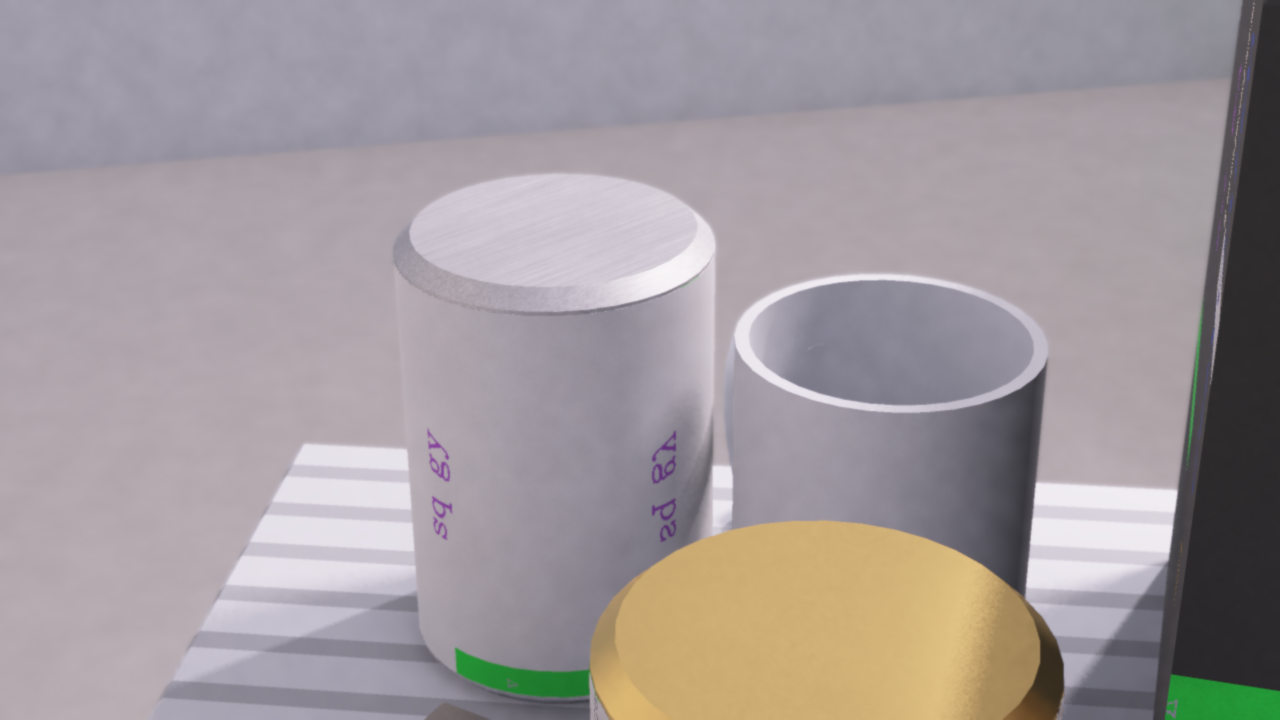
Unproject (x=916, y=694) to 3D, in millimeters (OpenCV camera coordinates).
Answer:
(41, 50, 295)

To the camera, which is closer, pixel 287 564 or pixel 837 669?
pixel 837 669

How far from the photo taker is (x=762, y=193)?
3189 millimetres

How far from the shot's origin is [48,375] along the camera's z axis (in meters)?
2.641

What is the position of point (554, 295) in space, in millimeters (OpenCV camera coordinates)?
(-18, -14, 424)

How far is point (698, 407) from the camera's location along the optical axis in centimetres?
45.6

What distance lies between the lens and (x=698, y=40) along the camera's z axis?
343.2cm

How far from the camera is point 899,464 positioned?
40.3cm

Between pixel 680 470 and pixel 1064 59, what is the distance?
327.4 centimetres

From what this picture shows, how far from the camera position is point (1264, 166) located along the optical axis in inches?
11.89

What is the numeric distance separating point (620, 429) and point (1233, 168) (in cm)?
15.1

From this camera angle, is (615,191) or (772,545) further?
(615,191)

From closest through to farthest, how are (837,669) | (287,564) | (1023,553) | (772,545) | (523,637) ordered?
(837,669), (772,545), (1023,553), (523,637), (287,564)

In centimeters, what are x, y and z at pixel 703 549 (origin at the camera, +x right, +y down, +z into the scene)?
(1.1, 3.2, 33.1)

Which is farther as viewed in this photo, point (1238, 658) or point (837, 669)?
point (1238, 658)

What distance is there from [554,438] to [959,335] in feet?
0.316

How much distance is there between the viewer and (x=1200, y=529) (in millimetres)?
332

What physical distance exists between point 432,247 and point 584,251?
3.4 cm

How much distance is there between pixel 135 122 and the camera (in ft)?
10.820

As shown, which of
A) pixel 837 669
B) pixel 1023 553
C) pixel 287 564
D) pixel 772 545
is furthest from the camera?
pixel 287 564

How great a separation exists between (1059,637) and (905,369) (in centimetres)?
8.7

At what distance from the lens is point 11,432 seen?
2.501m

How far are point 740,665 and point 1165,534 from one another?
27.1cm
